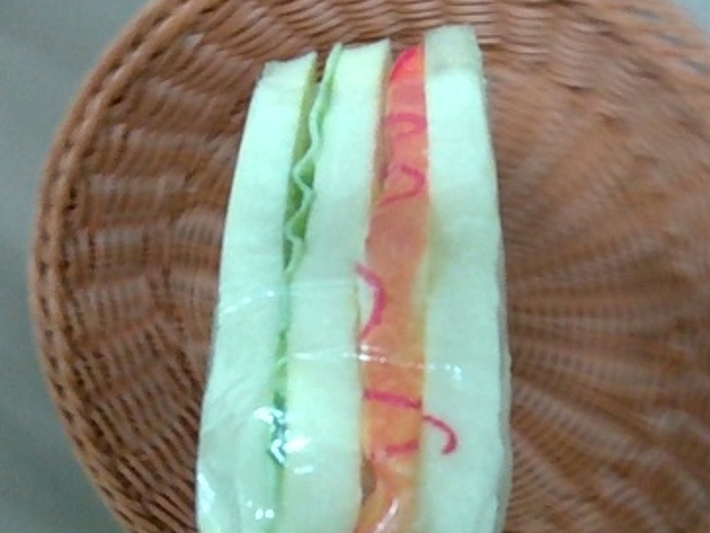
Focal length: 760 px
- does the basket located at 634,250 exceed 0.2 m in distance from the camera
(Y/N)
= Y
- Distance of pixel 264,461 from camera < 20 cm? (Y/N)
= Y
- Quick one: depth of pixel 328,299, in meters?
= 0.126
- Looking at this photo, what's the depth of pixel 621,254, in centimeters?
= 28.6
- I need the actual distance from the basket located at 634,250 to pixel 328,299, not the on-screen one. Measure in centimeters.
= 19.4
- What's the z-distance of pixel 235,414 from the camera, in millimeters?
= 119
